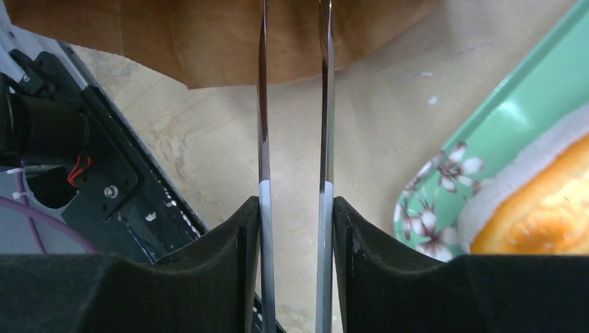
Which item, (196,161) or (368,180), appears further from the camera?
(196,161)

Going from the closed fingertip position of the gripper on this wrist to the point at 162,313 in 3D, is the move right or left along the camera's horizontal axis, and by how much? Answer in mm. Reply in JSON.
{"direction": "left", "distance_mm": 20}

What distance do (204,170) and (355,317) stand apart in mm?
244

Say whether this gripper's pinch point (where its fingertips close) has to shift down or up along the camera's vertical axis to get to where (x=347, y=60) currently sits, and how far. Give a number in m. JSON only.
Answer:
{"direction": "up", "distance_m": 0.106}

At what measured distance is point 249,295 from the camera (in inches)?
4.14

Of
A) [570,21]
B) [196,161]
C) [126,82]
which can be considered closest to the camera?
[570,21]

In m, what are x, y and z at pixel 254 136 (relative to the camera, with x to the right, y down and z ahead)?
(-0.042, -0.032, 0.280)

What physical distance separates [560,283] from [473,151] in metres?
0.221

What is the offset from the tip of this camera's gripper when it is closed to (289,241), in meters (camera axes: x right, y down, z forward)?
(-0.008, 0.049, 0.124)

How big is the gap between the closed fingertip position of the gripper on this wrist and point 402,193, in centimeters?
11.0

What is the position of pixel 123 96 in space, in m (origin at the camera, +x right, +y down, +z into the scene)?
(-0.192, -0.081, 0.322)

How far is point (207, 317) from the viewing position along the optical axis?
0.203 ft

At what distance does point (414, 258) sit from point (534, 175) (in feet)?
0.515

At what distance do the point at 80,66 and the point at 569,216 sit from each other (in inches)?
18.44

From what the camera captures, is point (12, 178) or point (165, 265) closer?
point (165, 265)

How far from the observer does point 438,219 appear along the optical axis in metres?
0.234

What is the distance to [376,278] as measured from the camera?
0.061m

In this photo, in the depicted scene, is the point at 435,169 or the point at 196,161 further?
the point at 196,161

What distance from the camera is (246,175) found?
28.4 cm

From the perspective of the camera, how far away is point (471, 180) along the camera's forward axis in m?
0.227

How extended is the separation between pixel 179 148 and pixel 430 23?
0.254m

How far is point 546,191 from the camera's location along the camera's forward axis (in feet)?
0.575

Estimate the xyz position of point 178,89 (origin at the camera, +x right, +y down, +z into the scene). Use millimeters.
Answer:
(-123, -82, 302)

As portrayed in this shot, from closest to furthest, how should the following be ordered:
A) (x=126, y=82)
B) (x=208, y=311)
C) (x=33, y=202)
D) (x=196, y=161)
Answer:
(x=208, y=311), (x=196, y=161), (x=126, y=82), (x=33, y=202)

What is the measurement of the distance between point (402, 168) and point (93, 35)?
0.221 metres

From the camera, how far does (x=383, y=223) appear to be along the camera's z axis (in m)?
0.250

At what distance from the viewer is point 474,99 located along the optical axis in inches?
8.98
